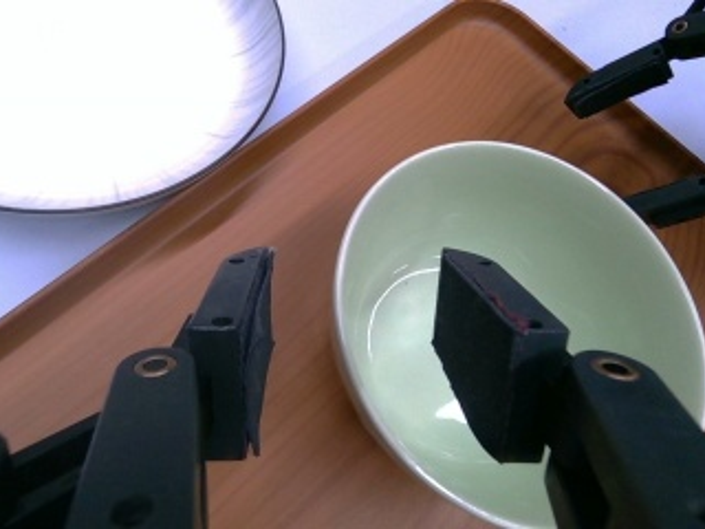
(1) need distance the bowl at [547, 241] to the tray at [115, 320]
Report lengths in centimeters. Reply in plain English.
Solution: About 17.1 cm, straight-line.
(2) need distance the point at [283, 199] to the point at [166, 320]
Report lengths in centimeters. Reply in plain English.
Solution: About 7.4 cm, straight-line.
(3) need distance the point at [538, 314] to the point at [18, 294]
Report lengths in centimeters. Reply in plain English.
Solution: About 18.1 cm, straight-line.
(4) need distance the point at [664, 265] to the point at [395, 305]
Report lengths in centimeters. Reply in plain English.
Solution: About 9.6 cm, straight-line.
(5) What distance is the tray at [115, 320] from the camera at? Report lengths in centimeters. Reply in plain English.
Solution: About 17.5 cm from the camera.
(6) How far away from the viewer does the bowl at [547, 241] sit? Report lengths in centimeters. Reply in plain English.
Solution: Roughly 19.5 cm from the viewpoint.
